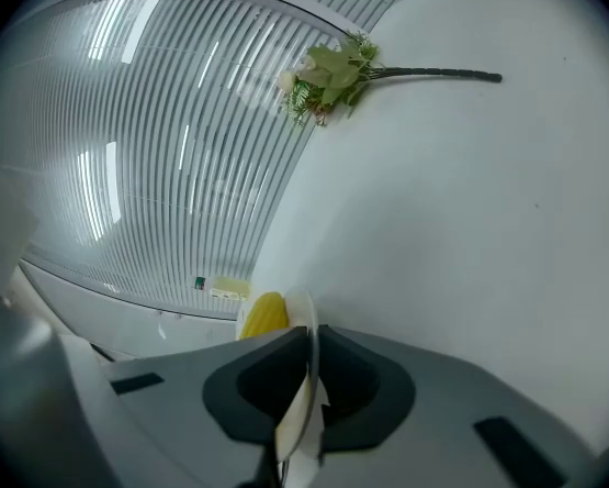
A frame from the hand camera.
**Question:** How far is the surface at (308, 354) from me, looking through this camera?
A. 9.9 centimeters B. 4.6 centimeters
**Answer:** A.

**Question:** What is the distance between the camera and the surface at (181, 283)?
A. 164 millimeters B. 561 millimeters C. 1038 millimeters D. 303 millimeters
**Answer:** B.

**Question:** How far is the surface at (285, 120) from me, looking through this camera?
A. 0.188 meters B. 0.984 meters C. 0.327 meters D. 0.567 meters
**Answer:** C.

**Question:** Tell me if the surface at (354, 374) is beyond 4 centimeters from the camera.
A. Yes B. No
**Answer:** A.

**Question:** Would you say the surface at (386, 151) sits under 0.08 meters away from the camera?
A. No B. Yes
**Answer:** A.

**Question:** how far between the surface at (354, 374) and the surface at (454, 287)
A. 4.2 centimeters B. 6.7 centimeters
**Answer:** B.

